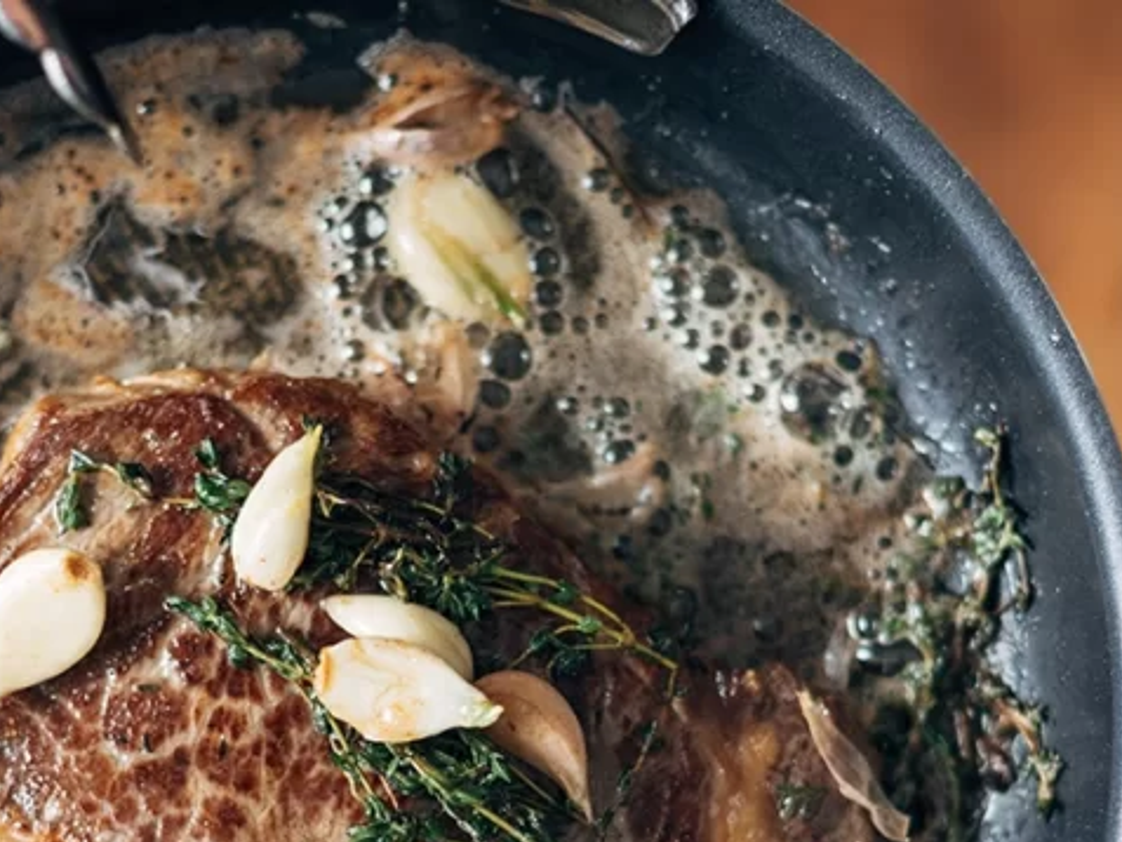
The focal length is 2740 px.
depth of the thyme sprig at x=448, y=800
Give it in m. 0.408 m
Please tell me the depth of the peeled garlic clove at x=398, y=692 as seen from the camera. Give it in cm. 40.3 cm
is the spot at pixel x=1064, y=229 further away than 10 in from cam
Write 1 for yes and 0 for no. 1
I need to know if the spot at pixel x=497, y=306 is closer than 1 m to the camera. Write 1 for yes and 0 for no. 1
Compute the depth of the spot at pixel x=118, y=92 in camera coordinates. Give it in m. 0.446 m
